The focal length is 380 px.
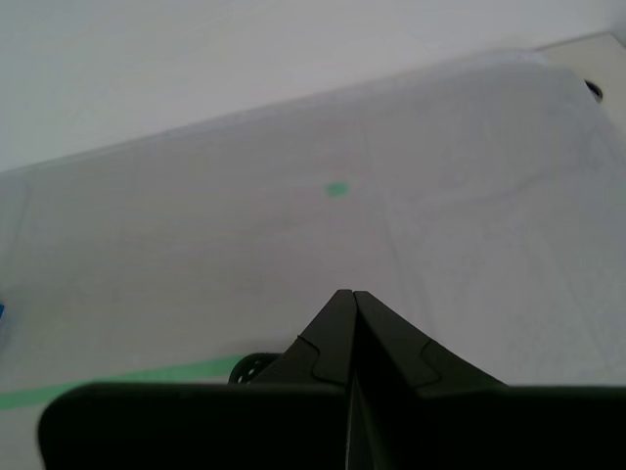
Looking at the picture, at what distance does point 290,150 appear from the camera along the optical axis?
19.87 inches

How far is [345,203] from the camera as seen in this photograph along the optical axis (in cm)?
44.9

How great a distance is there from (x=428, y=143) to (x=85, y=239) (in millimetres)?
461

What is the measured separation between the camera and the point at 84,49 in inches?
17.30

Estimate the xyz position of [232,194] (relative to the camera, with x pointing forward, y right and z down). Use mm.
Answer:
(488, -112, -55)

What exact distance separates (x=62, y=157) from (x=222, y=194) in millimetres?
287

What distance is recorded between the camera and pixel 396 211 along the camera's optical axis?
0.430m

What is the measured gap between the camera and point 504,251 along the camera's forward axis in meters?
0.385

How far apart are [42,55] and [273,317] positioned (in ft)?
1.332

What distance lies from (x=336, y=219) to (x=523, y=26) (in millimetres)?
366

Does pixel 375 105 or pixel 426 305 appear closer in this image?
pixel 426 305

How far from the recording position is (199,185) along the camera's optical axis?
1.656 ft

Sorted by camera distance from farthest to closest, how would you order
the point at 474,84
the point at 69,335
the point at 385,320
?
1. the point at 474,84
2. the point at 69,335
3. the point at 385,320

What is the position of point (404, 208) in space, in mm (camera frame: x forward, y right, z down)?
(430, 96, -33)

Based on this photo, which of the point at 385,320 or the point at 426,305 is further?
the point at 426,305

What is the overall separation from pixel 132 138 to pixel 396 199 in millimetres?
403

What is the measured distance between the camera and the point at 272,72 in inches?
19.94

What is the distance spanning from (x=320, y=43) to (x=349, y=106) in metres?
0.087

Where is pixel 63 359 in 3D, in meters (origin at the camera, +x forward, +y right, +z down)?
(0.421, -0.288, 0.137)

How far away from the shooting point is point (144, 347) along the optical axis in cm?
41.0

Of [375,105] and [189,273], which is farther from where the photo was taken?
[375,105]

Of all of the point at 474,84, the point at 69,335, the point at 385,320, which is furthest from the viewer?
the point at 474,84

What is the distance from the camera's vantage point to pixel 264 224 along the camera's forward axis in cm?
45.6
